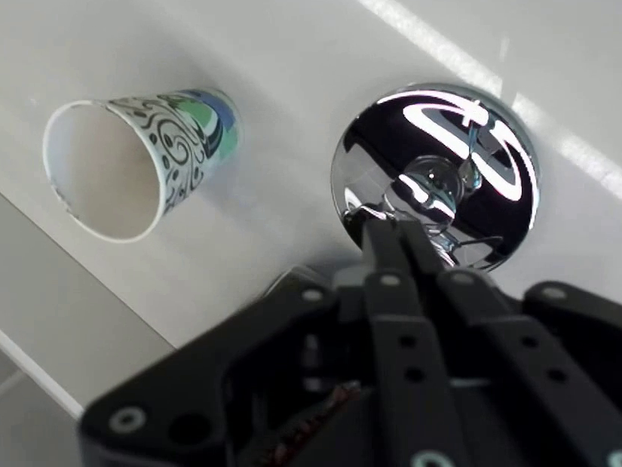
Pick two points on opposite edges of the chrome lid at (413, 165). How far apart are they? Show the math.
Physical span ≈ 12.5 cm
Edge pixels: (337, 147), (538, 195)
Span in pixels = √((538 - 337)² + (195 - 147)²) = 207 px
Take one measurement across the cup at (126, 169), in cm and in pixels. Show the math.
Physical span ≈ 11.5 cm
Edge pixels: (48, 177), (228, 159)
Span in pixels = √((228 - 48)² + (177 - 159)²) = 181 px
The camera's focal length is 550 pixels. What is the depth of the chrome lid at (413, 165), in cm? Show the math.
Depth = focal length × physical span / span in pixels = 550 × 12.5 / 207 = 33.2 cm
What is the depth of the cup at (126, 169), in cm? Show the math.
Depth = focal length × physical span / span in pixels = 550 × 11.5 / 181 = 34.9 cm
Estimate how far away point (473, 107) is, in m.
0.321
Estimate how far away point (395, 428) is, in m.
0.074
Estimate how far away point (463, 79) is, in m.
0.328
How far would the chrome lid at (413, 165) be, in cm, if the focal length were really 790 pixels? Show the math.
Depth = focal length × physical span / span in pixels = 790 × 12.5 / 207 = 47.7 cm
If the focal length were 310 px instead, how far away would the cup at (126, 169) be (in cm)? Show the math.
Depth = focal length × physical span / span in pixels = 310 × 11.5 / 181 = 19.7 cm
